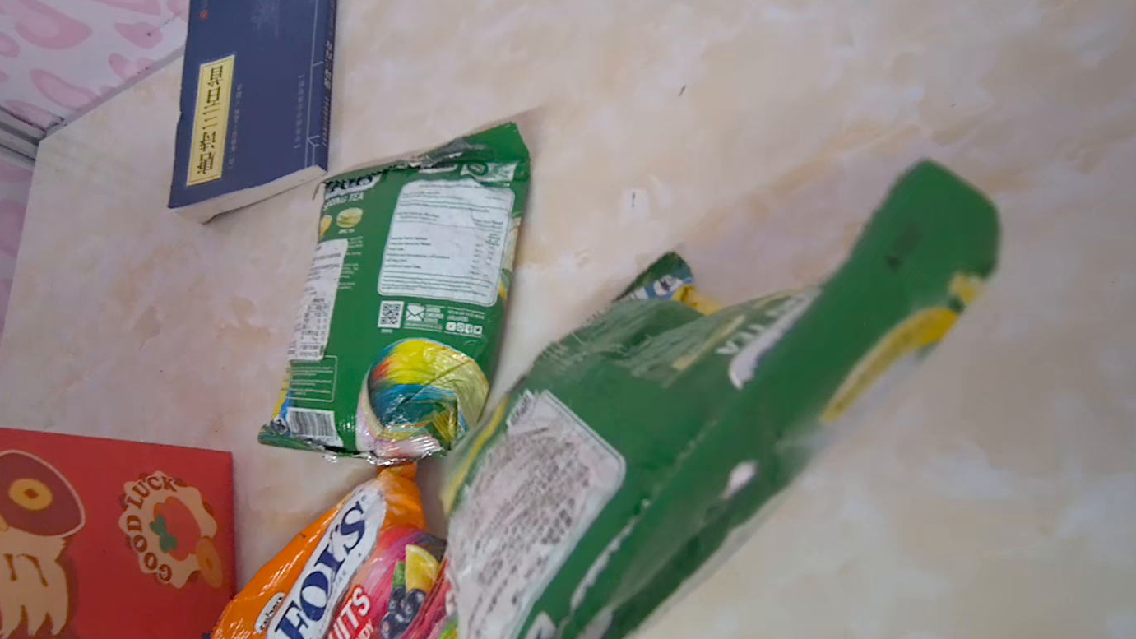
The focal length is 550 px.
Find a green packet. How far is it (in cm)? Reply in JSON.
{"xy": [393, 349], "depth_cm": 25.1}
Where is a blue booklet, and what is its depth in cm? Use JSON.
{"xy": [261, 3], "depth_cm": 39.1}
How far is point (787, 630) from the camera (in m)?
0.19
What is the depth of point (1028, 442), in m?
0.17
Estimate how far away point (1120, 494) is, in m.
0.15
